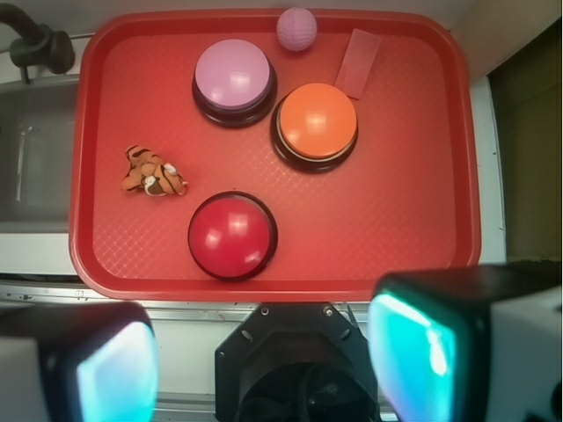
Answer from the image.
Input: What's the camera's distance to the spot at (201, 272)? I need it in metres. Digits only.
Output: 0.286
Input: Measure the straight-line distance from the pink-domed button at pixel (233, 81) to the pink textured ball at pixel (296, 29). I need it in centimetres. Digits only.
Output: 8.3
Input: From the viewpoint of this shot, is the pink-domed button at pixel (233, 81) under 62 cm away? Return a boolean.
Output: true
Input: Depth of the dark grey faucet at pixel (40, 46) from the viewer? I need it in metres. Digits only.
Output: 0.269
